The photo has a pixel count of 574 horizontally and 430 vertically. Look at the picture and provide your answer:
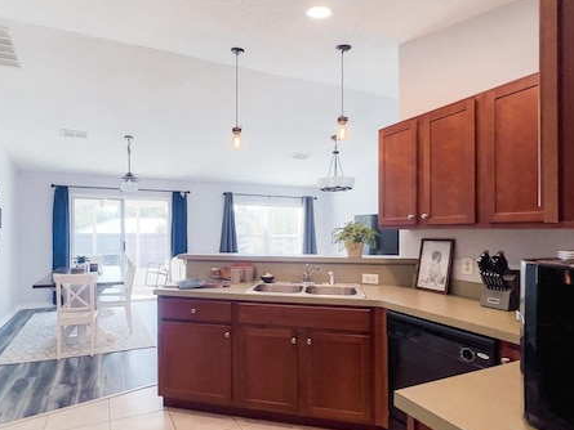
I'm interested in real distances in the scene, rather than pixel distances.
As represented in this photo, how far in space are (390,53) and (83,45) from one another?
2.61 metres

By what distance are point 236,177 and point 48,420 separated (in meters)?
5.69

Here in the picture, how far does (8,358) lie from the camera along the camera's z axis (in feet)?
10.8

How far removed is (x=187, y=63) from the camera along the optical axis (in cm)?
341

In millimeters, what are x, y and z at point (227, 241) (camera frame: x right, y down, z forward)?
(-1338, 579, 7609)

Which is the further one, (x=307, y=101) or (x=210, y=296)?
(x=307, y=101)

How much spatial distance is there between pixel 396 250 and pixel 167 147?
3.99 meters

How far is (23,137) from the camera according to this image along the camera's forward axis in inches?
180

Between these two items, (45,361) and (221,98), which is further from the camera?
(221,98)

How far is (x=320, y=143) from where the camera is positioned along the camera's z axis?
19.9 feet

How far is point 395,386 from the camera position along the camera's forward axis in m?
2.20

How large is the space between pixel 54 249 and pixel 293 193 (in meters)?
5.27

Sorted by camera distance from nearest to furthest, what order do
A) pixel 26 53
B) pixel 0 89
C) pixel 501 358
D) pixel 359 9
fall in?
1. pixel 501 358
2. pixel 359 9
3. pixel 26 53
4. pixel 0 89

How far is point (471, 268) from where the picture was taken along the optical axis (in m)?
2.50

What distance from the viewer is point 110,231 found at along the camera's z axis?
6.66 meters

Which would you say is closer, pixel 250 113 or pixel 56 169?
pixel 250 113

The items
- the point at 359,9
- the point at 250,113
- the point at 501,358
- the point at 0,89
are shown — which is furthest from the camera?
the point at 250,113

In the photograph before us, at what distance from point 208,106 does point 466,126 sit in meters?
3.04

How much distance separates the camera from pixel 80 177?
250 inches

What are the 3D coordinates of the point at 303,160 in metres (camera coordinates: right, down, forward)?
(0.27, -1.03, 6.80)

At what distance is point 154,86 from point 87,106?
960mm

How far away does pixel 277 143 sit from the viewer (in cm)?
584

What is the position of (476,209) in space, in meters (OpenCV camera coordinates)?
(1.06, -0.03, 2.19)
